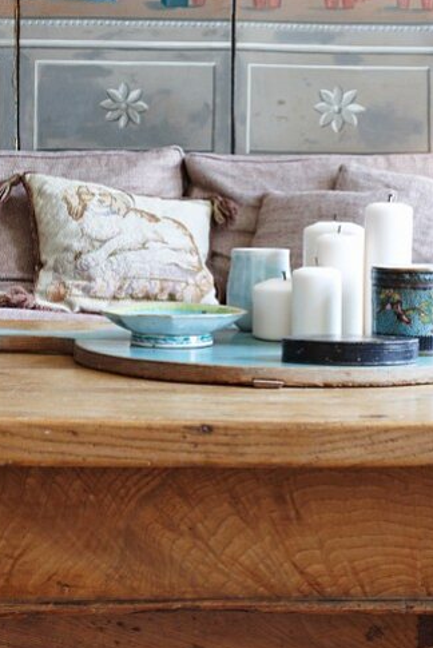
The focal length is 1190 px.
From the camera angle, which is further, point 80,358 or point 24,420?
point 80,358

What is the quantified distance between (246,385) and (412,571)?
27 centimetres

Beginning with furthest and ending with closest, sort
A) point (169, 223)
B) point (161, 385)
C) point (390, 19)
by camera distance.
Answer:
point (390, 19), point (169, 223), point (161, 385)

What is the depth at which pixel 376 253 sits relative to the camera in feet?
4.86

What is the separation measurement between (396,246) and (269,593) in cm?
55

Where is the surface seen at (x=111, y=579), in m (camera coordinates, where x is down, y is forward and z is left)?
(0.23, 1.08, 0.09)

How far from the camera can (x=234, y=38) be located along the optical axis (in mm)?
3259

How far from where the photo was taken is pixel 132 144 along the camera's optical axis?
10.8 feet

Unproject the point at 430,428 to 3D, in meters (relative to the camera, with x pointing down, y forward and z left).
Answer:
(0.09, 1.02, -0.18)

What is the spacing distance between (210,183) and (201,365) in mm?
1705

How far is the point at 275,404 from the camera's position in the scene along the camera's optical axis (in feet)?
3.65

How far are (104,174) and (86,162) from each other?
6 centimetres

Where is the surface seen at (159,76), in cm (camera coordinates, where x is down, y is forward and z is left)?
(-69, 327, 16)

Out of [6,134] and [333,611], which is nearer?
[333,611]

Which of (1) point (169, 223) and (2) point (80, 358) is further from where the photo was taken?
(1) point (169, 223)

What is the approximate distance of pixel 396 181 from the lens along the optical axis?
276 cm

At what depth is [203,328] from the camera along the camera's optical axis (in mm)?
1445

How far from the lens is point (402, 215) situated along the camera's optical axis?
57.9 inches

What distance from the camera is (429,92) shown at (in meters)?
3.28

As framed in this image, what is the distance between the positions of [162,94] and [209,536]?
2.36 meters

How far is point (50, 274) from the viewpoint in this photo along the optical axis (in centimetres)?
262

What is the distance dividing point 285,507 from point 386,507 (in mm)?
92

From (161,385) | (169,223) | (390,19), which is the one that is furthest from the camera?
(390,19)
